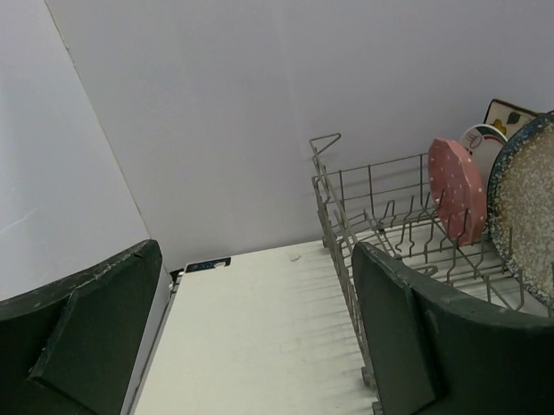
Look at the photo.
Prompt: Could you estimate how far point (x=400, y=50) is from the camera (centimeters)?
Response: 63.5 cm

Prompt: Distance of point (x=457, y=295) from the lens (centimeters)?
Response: 8.8 cm

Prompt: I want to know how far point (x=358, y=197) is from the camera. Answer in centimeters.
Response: 76.8 cm

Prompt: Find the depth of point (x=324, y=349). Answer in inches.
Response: 21.7 in

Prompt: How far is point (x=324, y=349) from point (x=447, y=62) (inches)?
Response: 21.7 in

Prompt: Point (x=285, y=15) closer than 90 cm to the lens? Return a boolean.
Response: true

